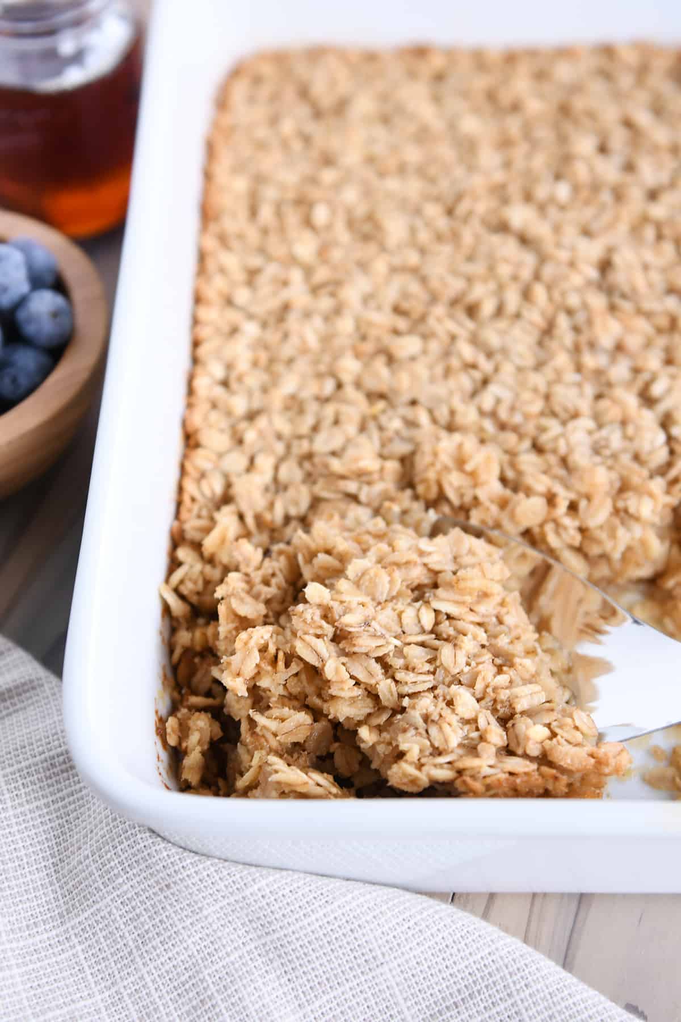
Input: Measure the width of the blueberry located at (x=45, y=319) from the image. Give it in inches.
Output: 0.6 inches
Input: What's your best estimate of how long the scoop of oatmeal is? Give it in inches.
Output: 3.9 inches
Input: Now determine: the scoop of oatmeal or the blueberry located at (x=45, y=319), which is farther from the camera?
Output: the blueberry
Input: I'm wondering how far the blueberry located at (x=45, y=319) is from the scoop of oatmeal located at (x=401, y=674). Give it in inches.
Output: 5.7 inches
